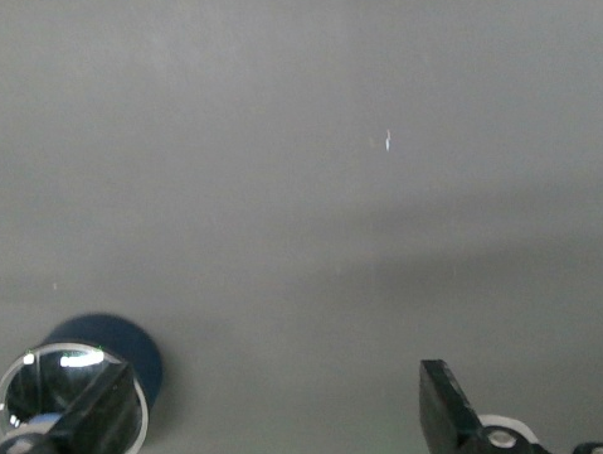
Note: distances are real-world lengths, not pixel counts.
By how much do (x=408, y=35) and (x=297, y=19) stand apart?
12.5 centimetres

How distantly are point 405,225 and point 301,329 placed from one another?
0.616 feet

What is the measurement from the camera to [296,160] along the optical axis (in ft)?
1.884

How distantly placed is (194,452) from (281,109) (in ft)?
1.556

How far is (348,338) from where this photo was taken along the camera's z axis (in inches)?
24.93

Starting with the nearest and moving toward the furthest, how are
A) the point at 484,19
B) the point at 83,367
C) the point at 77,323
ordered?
the point at 484,19 → the point at 83,367 → the point at 77,323

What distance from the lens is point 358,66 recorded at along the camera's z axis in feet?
1.790

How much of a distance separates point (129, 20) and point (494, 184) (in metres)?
0.462

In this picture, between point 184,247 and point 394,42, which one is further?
point 184,247

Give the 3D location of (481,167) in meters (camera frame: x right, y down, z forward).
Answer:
(0.216, -0.072, 0.577)

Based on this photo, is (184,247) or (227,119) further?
(184,247)

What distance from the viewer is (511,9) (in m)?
0.529

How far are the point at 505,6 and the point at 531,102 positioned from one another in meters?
0.112

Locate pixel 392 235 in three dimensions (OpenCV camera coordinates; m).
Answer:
(0.111, 0.010, 0.599)

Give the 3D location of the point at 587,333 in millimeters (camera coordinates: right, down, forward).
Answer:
(375, 139, 635)

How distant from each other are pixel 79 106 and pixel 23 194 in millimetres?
129

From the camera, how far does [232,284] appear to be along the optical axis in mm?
613

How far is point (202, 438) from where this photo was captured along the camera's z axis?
26.43 inches

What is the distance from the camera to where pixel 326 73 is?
548 mm

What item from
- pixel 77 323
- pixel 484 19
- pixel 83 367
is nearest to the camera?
pixel 484 19

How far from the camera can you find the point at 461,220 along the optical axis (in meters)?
0.595

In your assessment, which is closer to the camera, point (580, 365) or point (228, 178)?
point (228, 178)

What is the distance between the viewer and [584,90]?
55.3cm
